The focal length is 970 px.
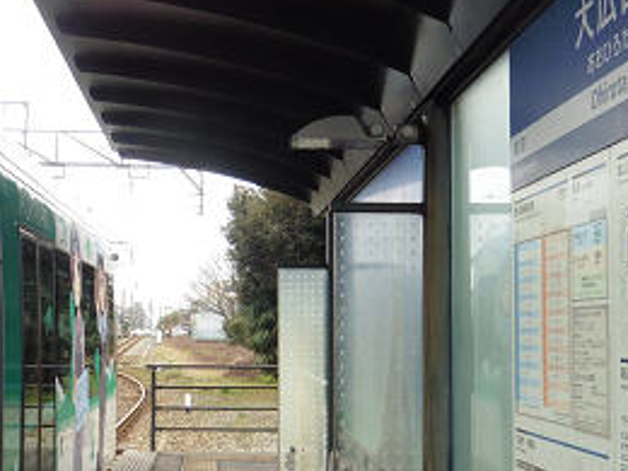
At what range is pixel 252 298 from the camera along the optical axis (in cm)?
2641

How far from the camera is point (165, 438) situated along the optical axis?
1681 centimetres

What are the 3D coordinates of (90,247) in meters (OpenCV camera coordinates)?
(-2.10, 0.11, 8.96)

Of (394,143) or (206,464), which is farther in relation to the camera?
(206,464)

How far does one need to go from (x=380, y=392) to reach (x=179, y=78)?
2.36 metres

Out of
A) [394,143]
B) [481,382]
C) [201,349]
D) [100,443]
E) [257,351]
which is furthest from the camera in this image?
[201,349]

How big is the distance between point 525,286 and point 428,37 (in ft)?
4.84

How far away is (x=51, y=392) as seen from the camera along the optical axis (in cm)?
685

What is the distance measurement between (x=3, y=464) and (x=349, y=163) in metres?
3.22

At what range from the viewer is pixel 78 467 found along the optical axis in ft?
27.9

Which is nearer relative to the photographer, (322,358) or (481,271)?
(481,271)

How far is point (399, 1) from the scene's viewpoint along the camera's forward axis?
4.22 m

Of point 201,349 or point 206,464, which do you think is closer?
point 206,464

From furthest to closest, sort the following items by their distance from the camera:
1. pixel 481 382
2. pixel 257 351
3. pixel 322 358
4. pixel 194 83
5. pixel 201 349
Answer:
pixel 201 349 → pixel 257 351 → pixel 322 358 → pixel 194 83 → pixel 481 382

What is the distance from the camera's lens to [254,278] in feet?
85.6

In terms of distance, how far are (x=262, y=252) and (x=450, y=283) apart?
68.6 ft

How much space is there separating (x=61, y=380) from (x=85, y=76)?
92.8 inches

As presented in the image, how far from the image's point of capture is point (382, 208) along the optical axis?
15.9ft

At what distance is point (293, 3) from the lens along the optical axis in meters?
4.89

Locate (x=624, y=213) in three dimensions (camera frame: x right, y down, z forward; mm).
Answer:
(839, -56, 2796)

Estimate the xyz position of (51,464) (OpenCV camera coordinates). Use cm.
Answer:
(-192, 169, 694)

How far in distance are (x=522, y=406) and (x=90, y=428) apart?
6608 mm

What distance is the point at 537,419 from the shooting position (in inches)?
134
